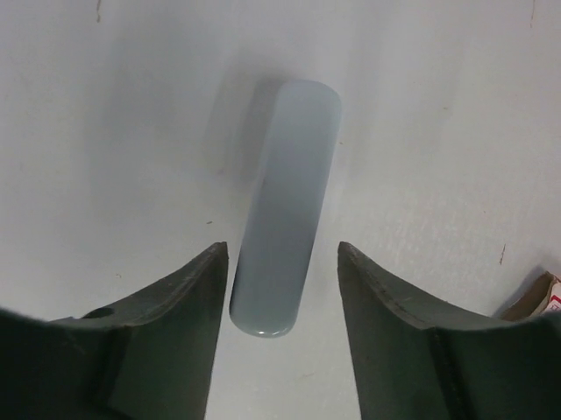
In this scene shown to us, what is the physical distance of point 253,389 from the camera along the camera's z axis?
0.191m

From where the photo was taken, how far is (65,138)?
177 millimetres

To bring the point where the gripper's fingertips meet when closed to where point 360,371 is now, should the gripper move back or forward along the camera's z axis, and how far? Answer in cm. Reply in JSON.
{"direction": "back", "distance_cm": 4.3}

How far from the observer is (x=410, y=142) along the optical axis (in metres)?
0.166

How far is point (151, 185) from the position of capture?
0.178 meters

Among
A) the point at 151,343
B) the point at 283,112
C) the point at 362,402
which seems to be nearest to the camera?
the point at 151,343

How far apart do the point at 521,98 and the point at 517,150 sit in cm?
2.4

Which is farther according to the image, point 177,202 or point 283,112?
point 177,202

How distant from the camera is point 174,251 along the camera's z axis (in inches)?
7.17

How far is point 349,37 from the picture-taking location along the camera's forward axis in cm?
16.1

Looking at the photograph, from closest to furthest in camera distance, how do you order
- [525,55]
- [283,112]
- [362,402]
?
[362,402], [283,112], [525,55]

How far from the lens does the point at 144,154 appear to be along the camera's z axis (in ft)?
0.576

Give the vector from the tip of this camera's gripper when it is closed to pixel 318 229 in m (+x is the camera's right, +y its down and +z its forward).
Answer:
(0.020, -0.005, 0.025)

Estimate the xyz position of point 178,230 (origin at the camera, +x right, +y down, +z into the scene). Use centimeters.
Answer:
(-5.5, 1.3, 18.0)

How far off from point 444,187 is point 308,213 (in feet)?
0.262

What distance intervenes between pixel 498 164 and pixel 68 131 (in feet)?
0.715

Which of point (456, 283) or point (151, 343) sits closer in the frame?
point (151, 343)

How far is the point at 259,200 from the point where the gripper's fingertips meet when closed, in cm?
2.7

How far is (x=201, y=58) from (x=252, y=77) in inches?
1.07

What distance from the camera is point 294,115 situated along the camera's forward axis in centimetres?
13.3

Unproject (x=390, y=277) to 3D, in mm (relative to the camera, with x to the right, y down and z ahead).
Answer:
(32, 21, 101)

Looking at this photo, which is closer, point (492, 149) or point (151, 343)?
point (151, 343)

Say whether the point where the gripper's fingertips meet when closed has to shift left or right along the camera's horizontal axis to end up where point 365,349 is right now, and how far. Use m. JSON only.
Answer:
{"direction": "right", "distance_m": 0.026}

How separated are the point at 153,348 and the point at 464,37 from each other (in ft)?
0.587

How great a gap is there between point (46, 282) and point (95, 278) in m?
0.029

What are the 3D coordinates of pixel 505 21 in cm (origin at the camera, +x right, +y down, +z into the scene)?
(10.3, -8.5, 15.5)

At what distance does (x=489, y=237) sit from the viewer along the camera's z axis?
17.0cm
